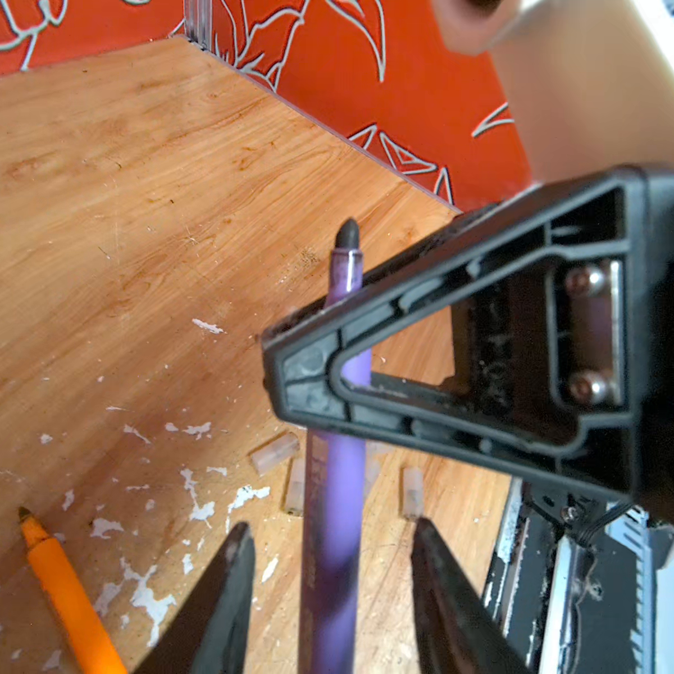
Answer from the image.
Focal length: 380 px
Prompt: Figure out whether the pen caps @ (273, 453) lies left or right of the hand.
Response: left

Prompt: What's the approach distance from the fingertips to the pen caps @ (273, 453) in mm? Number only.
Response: 152

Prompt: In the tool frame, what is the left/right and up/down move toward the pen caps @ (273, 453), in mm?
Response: left by 37, down by 120

